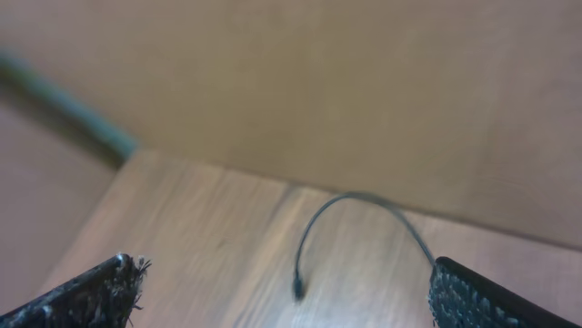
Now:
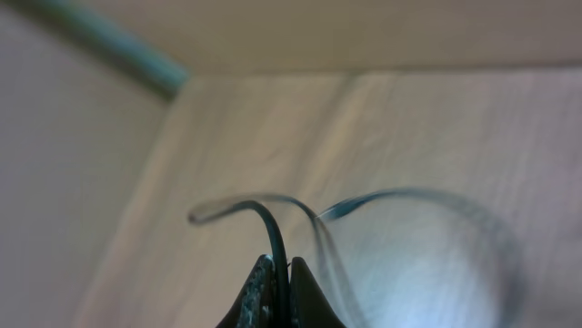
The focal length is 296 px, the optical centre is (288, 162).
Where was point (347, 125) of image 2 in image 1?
[286, 228]
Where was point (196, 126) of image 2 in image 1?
[144, 199]
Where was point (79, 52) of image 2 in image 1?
[31, 118]
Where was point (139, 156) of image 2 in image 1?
[74, 220]
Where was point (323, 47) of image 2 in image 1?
[273, 165]
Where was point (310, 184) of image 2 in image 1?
[252, 277]
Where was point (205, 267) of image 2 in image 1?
out of view
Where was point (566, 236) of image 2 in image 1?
out of view
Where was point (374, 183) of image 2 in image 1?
[304, 283]
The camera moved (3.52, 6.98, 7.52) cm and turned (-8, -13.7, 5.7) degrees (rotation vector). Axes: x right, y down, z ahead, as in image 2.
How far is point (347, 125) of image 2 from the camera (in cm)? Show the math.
Match in image 1: (286, 228)
Lens distortion: small
Corrected for the turn = (286, 228) rotated by (8, 13.7, -5.7) degrees = (362, 183)
Disparity in y = 183 − 125 = 58 px
Pixels from centre = 183 − 162 = 21 px
Depth = (focal length × move down − pixels from centre × move ahead) / disparity = (296 × 6.98 − 21 × 7.52) / 58 = (2066.08 − 157.92) / 58 = 1908.16 / 58 = 32.9 cm
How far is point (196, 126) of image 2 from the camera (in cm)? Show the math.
Match in image 1: (144, 199)
Lens distortion: small
Corrected for the turn = (144, 199) rotated by (8, 13.7, -5.7) degrees = (227, 166)
Disparity in y = 166 − 126 = 40 px
Pixels from centre = 166 − 162 = 4 px
Depth = (focal length × move down − pixels from centre × move ahead) / disparity = (296 × 6.98 − 4 × 7.52) / 40 = (2066.08 − 30.08) / 40 = 2036 / 40 = 50.9 cm
